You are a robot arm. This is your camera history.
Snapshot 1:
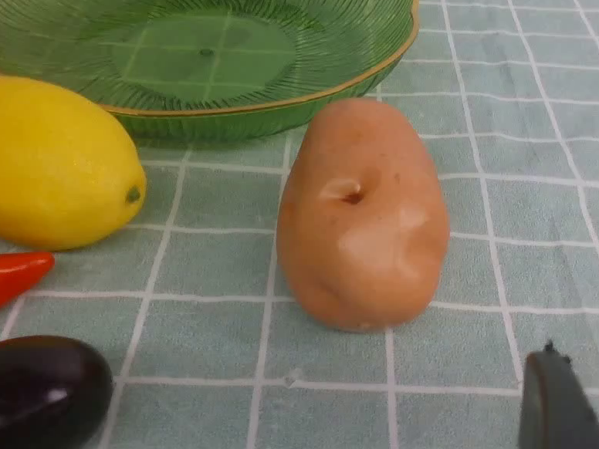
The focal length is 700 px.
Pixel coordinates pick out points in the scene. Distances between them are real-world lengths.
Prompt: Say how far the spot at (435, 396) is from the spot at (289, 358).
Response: 5.6 cm

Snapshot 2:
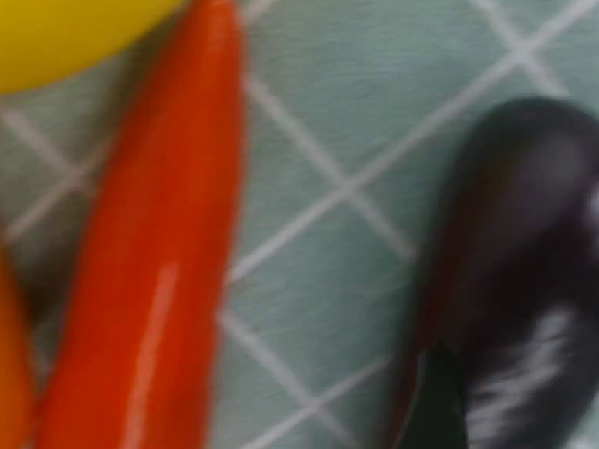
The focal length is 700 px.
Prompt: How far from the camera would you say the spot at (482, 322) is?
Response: 12.8 cm

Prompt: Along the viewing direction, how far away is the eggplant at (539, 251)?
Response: 12.1 cm

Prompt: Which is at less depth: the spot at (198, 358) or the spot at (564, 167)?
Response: the spot at (564, 167)

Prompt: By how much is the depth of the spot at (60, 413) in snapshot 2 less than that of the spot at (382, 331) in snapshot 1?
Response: 11.5 cm

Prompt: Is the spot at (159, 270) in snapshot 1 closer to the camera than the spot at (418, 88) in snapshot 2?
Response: no

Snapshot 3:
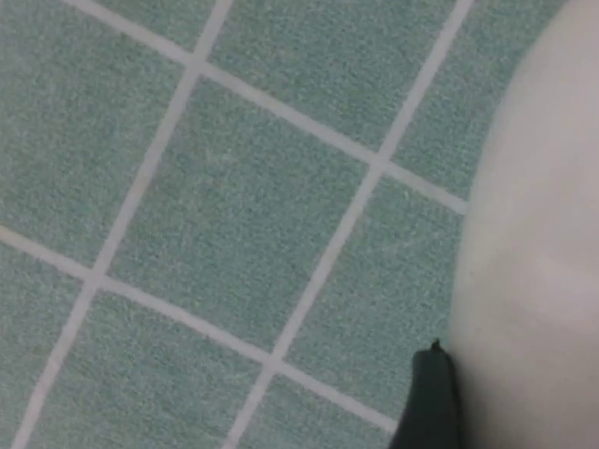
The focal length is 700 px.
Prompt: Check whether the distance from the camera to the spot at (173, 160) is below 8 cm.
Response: no

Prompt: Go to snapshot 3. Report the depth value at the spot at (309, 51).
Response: 13.6 cm

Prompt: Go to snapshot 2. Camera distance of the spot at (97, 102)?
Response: 16.3 cm

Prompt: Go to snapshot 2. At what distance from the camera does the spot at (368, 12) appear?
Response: 14.5 cm

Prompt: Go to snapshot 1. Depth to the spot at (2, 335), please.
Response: 27.3 cm

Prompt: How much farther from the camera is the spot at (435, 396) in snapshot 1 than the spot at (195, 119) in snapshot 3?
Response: 10.8 cm

